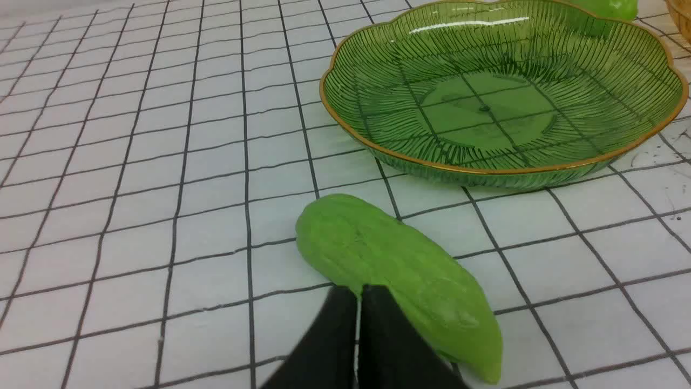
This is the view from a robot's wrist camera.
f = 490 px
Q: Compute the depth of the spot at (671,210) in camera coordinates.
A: 29 centimeters
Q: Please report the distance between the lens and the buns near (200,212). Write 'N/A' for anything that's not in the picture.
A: N/A
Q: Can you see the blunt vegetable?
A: yes
